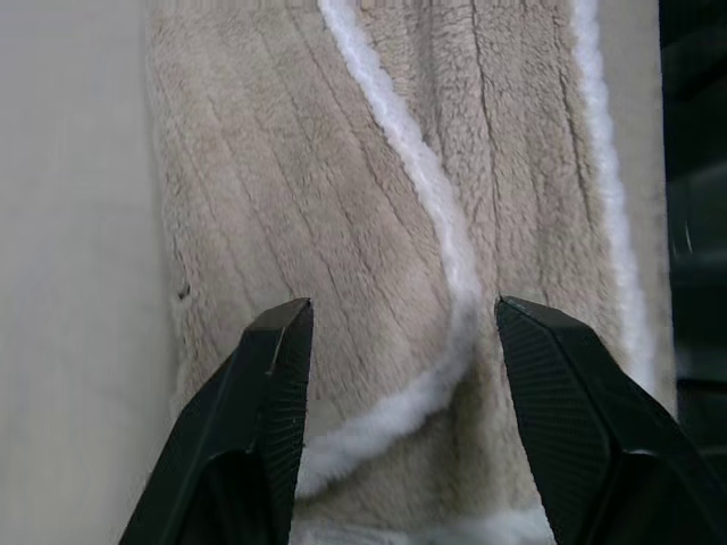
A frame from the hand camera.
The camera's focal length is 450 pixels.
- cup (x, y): not in view
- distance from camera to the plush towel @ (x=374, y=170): 12.1 cm
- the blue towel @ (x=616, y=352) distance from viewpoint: no blue towel in this image
